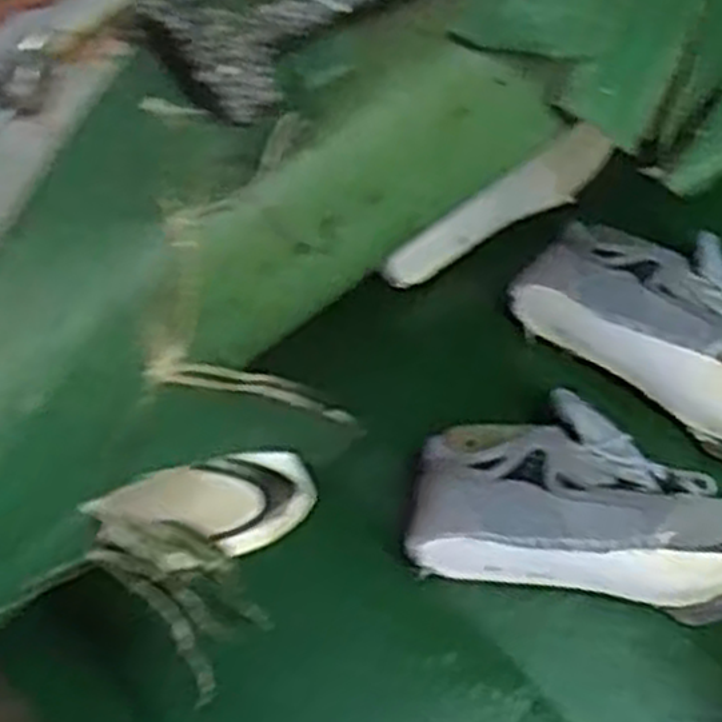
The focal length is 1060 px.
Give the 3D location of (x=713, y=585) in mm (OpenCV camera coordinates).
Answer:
(251, 160, 738)

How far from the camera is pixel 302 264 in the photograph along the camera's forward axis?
1.635 ft

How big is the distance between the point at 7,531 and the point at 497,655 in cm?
39.0

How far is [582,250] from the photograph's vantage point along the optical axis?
32.21 inches

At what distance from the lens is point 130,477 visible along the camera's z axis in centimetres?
51.4

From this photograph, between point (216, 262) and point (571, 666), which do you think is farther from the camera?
point (571, 666)

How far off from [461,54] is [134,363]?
0.209m

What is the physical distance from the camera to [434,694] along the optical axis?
73.6cm

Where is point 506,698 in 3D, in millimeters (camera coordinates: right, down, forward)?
(102, 236, 735)

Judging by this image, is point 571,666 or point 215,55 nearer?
point 215,55

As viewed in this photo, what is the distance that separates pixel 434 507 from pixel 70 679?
28.7 cm

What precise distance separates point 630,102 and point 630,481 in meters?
0.291

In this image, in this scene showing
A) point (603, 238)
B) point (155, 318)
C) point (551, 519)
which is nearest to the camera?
point (155, 318)

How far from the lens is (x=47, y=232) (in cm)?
45.2

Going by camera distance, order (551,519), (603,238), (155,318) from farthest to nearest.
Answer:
(603,238) → (551,519) → (155,318)

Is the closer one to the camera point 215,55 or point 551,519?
point 215,55

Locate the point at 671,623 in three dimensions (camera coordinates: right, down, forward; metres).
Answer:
(0.224, 0.189, 0.748)

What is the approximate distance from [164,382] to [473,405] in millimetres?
478

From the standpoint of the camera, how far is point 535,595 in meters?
0.771

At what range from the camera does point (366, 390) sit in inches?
35.16

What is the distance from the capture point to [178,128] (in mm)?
471

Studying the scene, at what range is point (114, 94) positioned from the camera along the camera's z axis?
49.0cm

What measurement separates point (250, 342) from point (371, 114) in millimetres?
120
